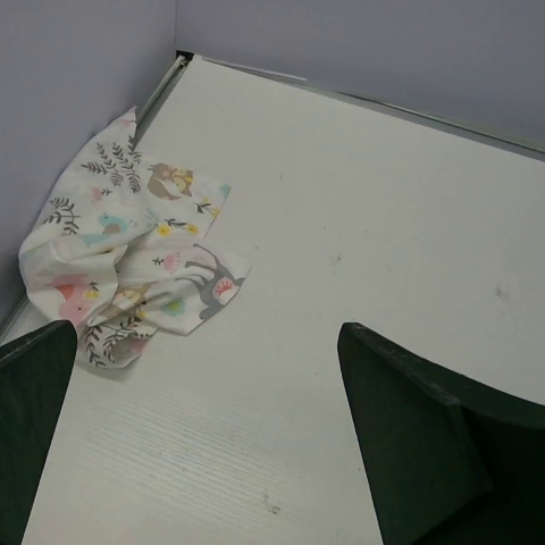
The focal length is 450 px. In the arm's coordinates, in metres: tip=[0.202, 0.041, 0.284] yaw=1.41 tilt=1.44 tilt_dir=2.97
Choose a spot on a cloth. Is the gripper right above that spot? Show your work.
Cloth: at (116, 261)
Where the gripper would land: (191, 465)
Error right in the picture: about -0.081 m
Error up in the picture: about 0.177 m
Picture right, in the arm's axes = (cos(yaw), sin(yaw)) = (cos(1.41), sin(1.41)) = (0.160, 0.987)
Picture up, in the arm's axes = (-sin(yaw), cos(yaw)) = (-0.987, 0.160)
Move = error right * picture right + error up * picture up = -0.081 * (0.160, 0.987) + 0.177 * (-0.987, 0.160) = (-0.188, -0.052) m
Target = tip + move = (0.202, 0.041) + (-0.188, -0.052) = (0.014, -0.011) m
Length of the move = sqrt((-0.188)^2 + (-0.052)^2) = 0.195 m
Lined up (within 0.02 m)? 0.195 >= 0.02, so no
